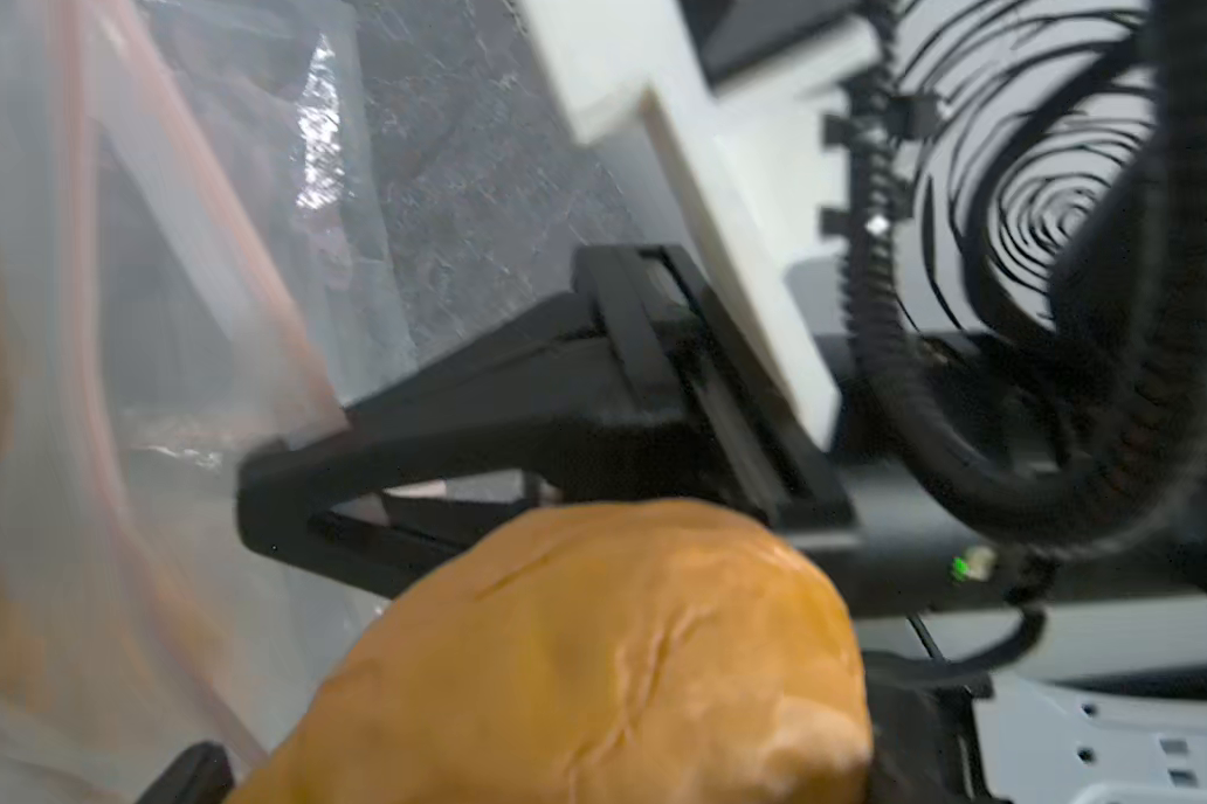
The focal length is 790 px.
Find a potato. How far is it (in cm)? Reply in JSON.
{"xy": [526, 769], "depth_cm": 7.4}
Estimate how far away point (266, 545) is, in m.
0.157
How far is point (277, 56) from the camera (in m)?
0.407
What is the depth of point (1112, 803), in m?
0.301
